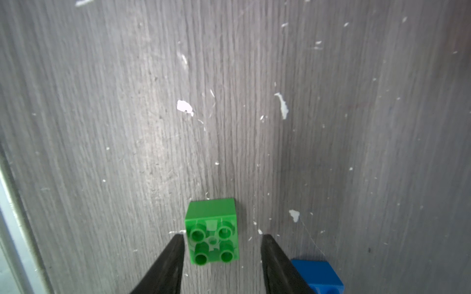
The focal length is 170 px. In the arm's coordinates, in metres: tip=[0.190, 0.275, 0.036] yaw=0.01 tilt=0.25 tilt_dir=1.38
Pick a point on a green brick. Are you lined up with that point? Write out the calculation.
Green brick: at (213, 234)
Going straight down, the gripper lands at: (229, 239)
Error right in the picture: about -0.010 m
Error up in the picture: about 0.002 m
Picture right, in the arm's axes = (cos(yaw), sin(yaw)) = (cos(0.01), sin(0.01)) = (1.000, 0.010)
Picture up, in the arm's axes = (-sin(yaw), cos(yaw)) = (-0.010, 1.000)
Move = error right * picture right + error up * picture up = -0.010 * (1.000, 0.010) + 0.002 * (-0.010, 1.000) = (-0.010, 0.002) m
Goal = tip + move = (0.190, 0.275) + (-0.010, 0.002) = (0.180, 0.277) m
Length of the move = sqrt((-0.010)^2 + 0.002^2) = 0.010 m
Lined up (within 0.02 m)? 0.010 < 0.02, so yes
